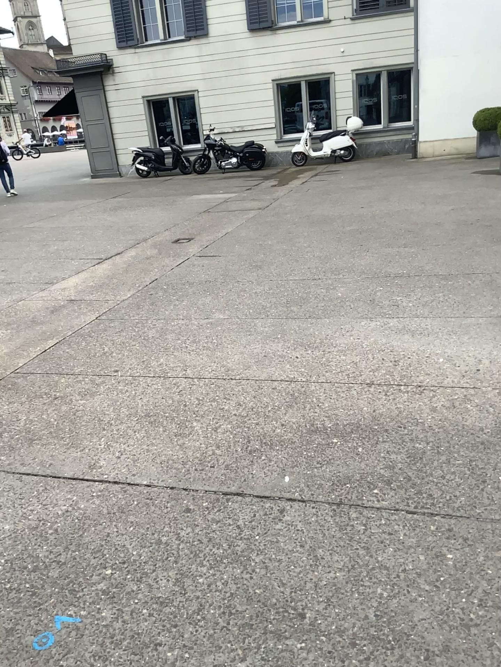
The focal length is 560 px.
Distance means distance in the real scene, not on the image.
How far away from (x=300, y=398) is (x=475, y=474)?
1.08 m

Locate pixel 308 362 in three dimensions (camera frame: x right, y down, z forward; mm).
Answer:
(385, 237, 3652)

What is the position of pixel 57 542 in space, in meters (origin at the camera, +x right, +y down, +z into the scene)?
(-0.80, 0.90, 2.32)

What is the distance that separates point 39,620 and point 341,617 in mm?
1052

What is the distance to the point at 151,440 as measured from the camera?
2.97 meters

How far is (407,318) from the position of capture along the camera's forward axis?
418 cm

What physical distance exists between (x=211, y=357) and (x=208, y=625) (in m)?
2.22

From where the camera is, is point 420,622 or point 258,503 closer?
point 420,622

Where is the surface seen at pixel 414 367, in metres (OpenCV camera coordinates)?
(1.01, 0.25, 3.40)

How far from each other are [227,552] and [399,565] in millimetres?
640

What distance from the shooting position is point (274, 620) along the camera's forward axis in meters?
1.83

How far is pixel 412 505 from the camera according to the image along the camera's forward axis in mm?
2248

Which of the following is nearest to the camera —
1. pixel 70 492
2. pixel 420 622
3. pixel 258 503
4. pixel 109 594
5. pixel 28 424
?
pixel 420 622

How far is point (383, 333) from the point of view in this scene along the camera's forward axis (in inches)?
156

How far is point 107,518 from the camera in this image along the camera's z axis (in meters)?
2.42

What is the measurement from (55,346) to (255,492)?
2629 millimetres

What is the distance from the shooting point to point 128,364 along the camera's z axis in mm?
3957

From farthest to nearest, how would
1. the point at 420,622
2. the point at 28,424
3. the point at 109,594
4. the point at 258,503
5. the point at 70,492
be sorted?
1. the point at 28,424
2. the point at 70,492
3. the point at 258,503
4. the point at 109,594
5. the point at 420,622

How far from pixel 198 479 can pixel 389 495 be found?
865 mm

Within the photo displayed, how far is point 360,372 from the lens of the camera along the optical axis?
3.42 metres

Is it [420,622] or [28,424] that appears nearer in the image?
[420,622]

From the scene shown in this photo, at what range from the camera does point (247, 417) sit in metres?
3.06
